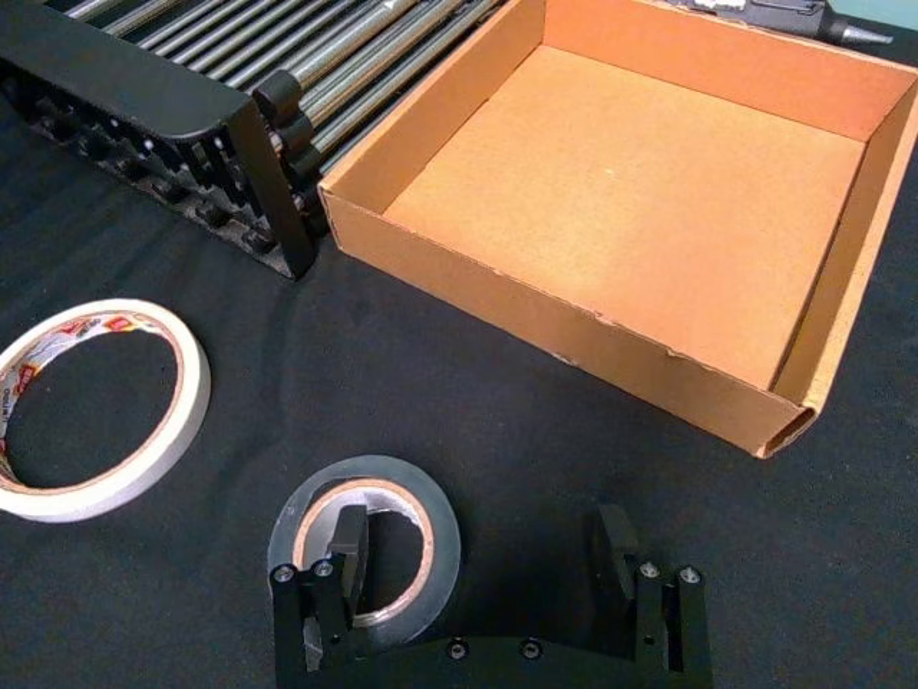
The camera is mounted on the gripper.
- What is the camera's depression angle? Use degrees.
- 57 degrees
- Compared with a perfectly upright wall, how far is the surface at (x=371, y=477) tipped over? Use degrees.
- 77 degrees
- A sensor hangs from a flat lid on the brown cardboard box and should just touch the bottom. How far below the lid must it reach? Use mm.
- 37 mm
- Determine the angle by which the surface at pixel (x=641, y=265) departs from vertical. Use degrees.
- 89 degrees
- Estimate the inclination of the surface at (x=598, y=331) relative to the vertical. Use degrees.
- 1 degree
